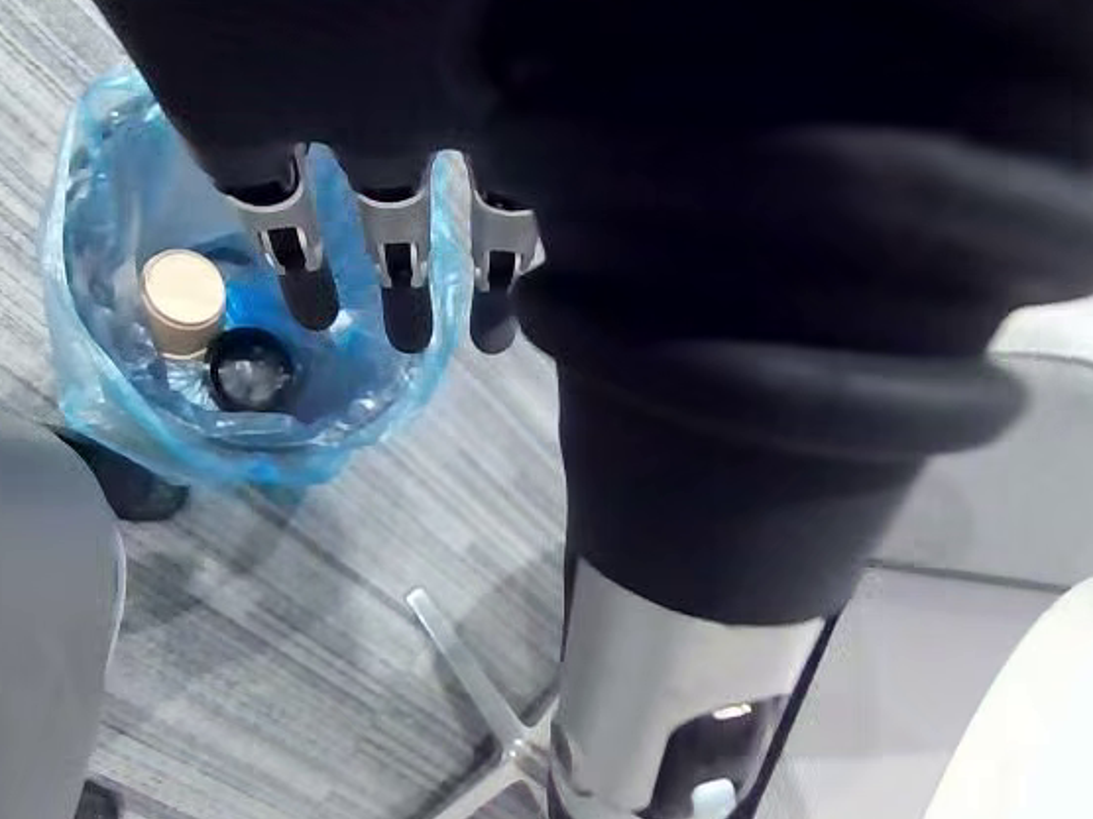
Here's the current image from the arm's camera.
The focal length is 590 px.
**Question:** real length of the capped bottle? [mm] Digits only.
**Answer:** 86

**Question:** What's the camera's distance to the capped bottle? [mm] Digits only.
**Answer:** 454

